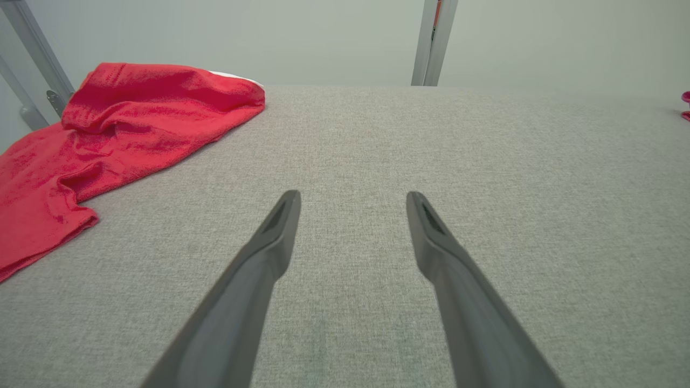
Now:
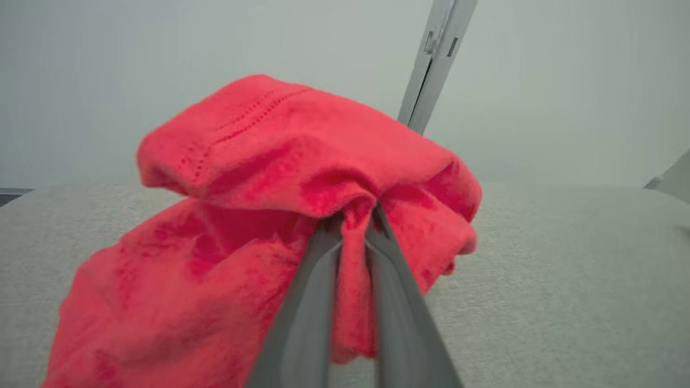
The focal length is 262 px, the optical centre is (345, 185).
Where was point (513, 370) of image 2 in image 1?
[459, 135]
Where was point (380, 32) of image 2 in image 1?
out of view
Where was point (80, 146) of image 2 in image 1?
hidden
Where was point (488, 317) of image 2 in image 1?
[449, 118]
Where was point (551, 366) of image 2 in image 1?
[491, 137]
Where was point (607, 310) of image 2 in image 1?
[557, 123]
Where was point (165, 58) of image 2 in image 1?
[231, 19]
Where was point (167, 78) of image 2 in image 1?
[233, 36]
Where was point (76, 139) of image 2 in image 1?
hidden
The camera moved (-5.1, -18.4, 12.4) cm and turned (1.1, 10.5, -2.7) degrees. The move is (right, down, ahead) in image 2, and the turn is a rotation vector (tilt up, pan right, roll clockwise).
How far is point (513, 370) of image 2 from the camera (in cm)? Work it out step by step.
Match in image 1: (459, 135)
Lens distortion: too large to triangulate
Depth: about 18.8 cm
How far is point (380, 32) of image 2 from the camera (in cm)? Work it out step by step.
Match in image 1: out of view, so can't triangulate
Depth: about 46.6 cm
